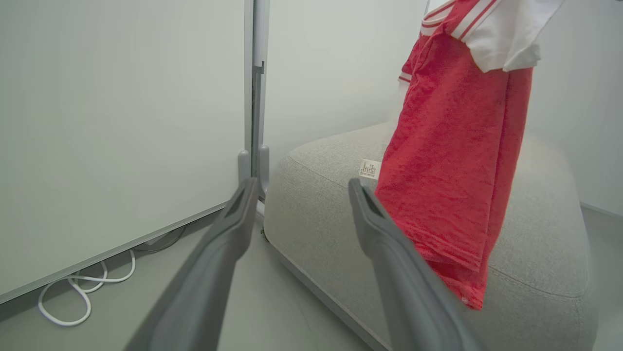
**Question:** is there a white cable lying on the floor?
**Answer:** yes, on the left

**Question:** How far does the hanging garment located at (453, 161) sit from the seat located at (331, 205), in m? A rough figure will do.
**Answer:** 0.21

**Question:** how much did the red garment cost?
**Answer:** can't tell from the photo

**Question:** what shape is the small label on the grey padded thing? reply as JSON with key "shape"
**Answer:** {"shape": "rectangular"}

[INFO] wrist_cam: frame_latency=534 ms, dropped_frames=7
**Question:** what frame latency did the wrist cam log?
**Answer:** 534 ms

